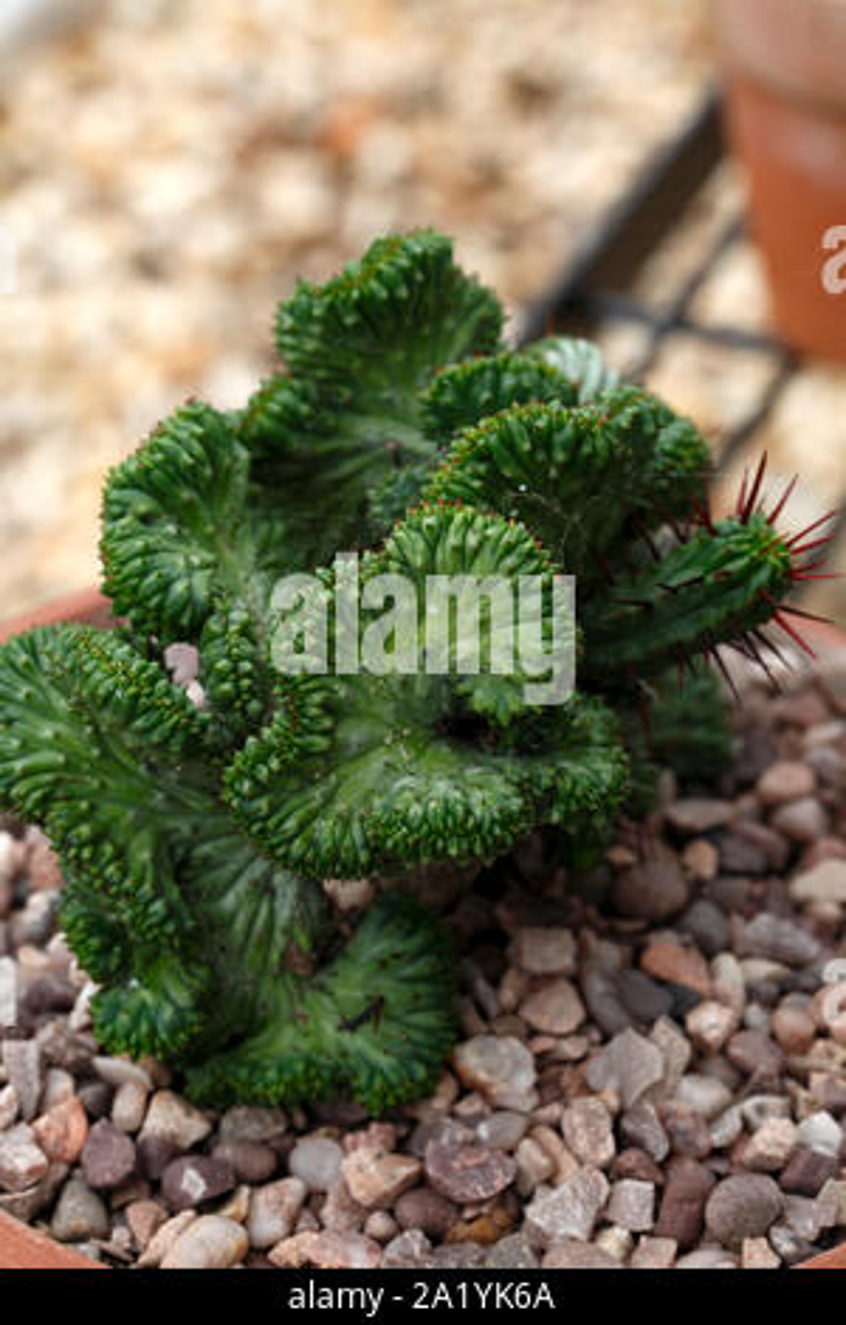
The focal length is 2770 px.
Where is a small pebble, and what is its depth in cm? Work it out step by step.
Location: (207, 1244)
Endpoints: (162, 1261), (246, 1236)
Span in the image = sqrt((246 - 162)^2 + (1261 - 1236)^2) = 88 px
True span: about 1.1 cm
Depth = focal length * true span / span in the image = 2770 * 1.1 / 88 = 34.6 cm
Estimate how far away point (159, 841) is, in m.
0.344
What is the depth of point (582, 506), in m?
0.343
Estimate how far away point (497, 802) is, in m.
0.319
